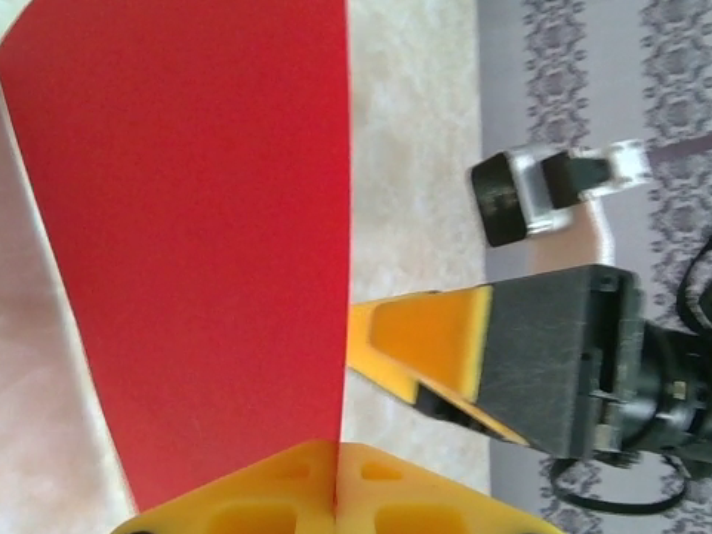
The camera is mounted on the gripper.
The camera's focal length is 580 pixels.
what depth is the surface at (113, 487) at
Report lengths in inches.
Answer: 9.3 inches.
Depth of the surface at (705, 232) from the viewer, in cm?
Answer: 64.0 centimetres.
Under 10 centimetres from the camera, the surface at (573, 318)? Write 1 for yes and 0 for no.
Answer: 0
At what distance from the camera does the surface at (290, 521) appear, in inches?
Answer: 2.8 inches.
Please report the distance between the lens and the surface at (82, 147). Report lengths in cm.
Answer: 16.9 centimetres.
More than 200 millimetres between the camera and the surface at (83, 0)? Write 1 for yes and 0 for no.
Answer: 0
